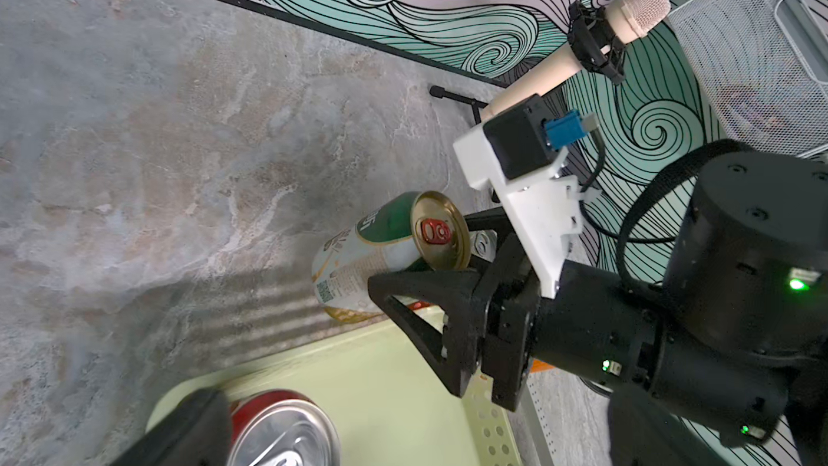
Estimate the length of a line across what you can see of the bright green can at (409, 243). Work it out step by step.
Actual size ≈ 12.2 cm
Endpoints: (316, 294), (462, 215)
Apparent size = √((462 − 316)² + (294 − 215)²) = 166 px
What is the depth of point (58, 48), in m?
0.292
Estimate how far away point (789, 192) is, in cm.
15.2
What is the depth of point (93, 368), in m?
0.234
